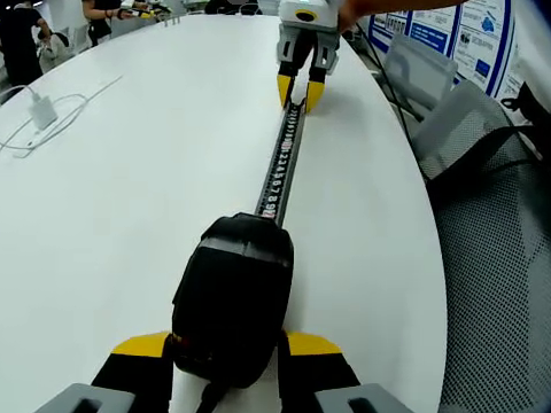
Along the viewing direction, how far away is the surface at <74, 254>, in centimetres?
15.3 centimetres
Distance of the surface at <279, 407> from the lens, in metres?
0.113 metres
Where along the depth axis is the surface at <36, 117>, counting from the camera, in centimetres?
24.0 centimetres
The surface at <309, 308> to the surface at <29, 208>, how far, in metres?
0.313 metres
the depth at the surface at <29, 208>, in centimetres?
16.9 centimetres
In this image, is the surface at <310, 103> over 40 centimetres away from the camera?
No
